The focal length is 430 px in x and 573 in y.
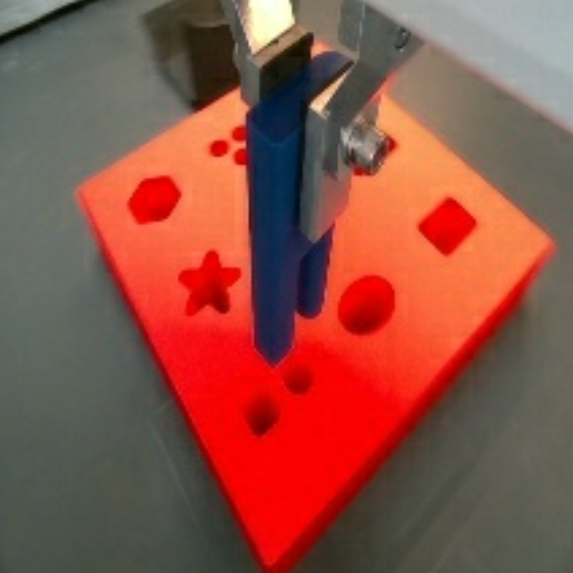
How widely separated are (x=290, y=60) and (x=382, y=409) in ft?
0.472

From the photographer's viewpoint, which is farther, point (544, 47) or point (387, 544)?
point (387, 544)

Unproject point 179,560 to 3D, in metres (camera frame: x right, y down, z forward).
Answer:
(-0.059, 0.113, 0.232)

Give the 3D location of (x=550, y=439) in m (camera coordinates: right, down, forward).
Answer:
(0.162, 0.070, 0.266)

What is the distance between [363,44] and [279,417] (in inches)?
5.94

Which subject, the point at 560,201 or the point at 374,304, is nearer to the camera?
the point at 374,304

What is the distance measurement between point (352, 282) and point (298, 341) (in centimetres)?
4.5

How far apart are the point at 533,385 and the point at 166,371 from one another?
0.234 meters

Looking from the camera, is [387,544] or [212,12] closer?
[387,544]

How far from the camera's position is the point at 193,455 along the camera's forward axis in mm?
258

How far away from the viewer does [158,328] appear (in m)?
0.241

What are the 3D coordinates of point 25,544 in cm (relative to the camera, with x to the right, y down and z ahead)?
(-14.7, 11.0, 23.4)

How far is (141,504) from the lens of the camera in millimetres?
245

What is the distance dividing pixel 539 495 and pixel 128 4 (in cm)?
55.3

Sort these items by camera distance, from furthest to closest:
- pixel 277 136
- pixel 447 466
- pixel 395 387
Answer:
pixel 447 466 → pixel 395 387 → pixel 277 136

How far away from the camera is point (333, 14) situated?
48.9 centimetres

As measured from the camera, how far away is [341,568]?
23.2 cm

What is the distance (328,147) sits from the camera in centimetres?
11.5

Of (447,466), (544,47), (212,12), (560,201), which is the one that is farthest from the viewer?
(212,12)

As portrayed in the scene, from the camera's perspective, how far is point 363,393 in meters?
0.225

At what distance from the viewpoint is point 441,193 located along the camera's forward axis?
0.952ft

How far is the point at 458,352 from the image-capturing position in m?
0.237

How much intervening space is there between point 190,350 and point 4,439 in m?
0.136
